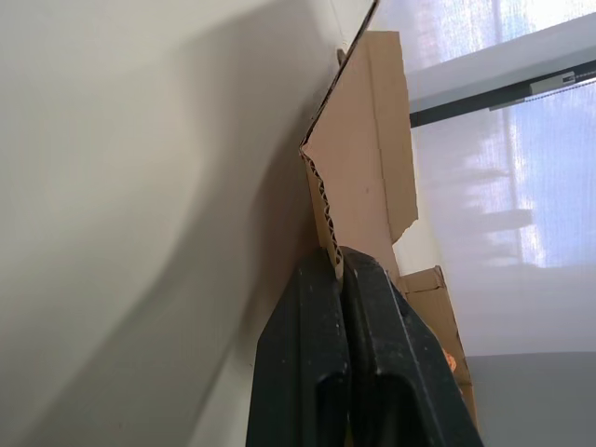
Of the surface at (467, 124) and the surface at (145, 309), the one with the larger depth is the surface at (467, 124).
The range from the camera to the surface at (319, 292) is 7.0 cm.
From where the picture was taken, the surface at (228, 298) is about 9.5 cm away.
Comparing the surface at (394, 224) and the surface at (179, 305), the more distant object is the surface at (394, 224).
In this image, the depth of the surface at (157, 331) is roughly 7.7 cm.
